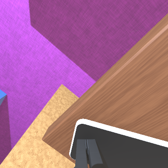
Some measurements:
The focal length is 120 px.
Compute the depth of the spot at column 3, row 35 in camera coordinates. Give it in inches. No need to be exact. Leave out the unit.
32
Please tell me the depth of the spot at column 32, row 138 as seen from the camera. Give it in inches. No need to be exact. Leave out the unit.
19
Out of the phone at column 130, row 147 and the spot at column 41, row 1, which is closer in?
phone at column 130, row 147
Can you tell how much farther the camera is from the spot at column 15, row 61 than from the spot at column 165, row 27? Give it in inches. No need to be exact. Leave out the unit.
31
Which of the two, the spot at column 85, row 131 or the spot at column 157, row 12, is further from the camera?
spot at column 157, row 12
